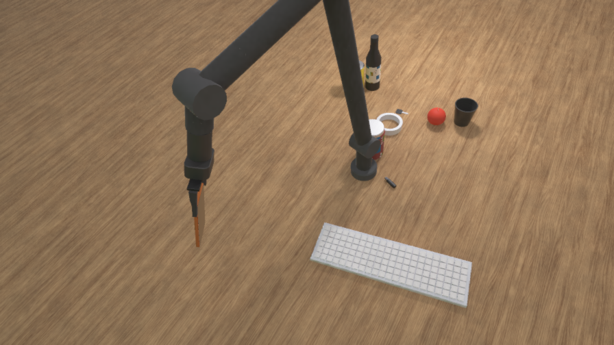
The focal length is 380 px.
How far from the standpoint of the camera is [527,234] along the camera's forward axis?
110.3 cm

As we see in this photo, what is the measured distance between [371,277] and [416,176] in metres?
0.40

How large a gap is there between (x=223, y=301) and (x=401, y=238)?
547mm

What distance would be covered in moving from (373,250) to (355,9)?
1.40 meters

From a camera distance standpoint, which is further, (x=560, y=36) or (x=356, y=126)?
(x=560, y=36)

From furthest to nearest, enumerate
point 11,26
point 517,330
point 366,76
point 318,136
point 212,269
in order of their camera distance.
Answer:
point 11,26, point 366,76, point 318,136, point 212,269, point 517,330

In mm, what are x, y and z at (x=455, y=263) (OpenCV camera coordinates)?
(411, 253, 1051)

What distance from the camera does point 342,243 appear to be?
112.4 cm

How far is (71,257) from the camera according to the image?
1.21 metres

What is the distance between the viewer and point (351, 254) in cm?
110.0

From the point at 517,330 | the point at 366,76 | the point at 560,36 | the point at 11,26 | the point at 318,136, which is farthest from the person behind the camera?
the point at 11,26

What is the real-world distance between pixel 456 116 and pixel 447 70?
327 mm

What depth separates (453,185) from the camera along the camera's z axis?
4.049 feet

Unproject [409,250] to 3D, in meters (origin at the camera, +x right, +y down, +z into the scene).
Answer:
(0.294, 0.223, 1.090)

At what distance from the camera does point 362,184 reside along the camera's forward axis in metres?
1.27

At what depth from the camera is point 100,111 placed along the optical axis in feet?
5.44

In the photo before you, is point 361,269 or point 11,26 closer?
point 361,269

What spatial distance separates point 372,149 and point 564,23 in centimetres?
127.1

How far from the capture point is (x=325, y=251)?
1.11 m

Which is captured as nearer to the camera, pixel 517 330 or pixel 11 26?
pixel 517 330

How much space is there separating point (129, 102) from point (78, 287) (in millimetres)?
854

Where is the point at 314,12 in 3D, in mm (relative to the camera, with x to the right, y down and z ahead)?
(42, -845, 2006)

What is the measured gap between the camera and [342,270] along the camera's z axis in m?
1.08
